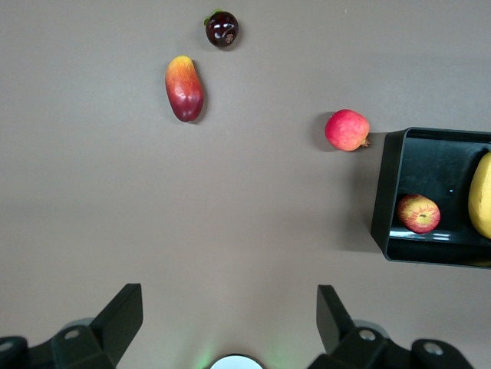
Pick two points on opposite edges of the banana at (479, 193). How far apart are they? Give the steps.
True size ≈ 14.1 cm
Edge pixels: (479, 162), (479, 232)
Size in pixels = 232 − 162 = 70 px
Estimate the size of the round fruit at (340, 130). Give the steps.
True size ≈ 7.7 cm
Edge pixels: (325, 130), (369, 130)
Size in pixels = 369 − 325 = 44 px
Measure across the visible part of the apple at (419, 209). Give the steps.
True size ≈ 6.7 cm
Edge pixels: (409, 229), (426, 197)
Size in pixels = √((426 − 409)² + (229 − 197)²) = 36 px
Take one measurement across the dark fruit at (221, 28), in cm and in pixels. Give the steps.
True size ≈ 5.8 cm
Edge pixels: (205, 28), (238, 28)
Size in pixels = 238 − 205 = 33 px
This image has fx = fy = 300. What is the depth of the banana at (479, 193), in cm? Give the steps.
Depth = focal length × true size ÷ size in pixels = 300 × 14.1 ÷ 70 = 60.4 cm
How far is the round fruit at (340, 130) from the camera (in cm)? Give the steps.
Depth = focal length × true size ÷ size in pixels = 300 × 7.7 ÷ 44 = 52.5 cm
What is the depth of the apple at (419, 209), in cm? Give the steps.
Depth = focal length × true size ÷ size in pixels = 300 × 6.7 ÷ 36 = 55.8 cm
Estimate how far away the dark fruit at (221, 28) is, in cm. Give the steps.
Depth = focal length × true size ÷ size in pixels = 300 × 5.8 ÷ 33 = 52.7 cm
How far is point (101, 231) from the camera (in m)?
0.670
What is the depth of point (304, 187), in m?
0.626
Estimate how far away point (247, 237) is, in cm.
65.4
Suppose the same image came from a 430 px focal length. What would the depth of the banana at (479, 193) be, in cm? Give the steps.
Depth = focal length × true size ÷ size in pixels = 430 × 14.1 ÷ 70 = 86.6 cm
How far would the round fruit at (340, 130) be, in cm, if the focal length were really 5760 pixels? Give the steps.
Depth = focal length × true size ÷ size in pixels = 5760 × 7.7 ÷ 44 = 1008.0 cm
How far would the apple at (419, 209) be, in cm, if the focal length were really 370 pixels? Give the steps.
Depth = focal length × true size ÷ size in pixels = 370 × 6.7 ÷ 36 = 68.9 cm
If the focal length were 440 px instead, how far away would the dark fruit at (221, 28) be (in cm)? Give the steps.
Depth = focal length × true size ÷ size in pixels = 440 × 5.8 ÷ 33 = 77.3 cm
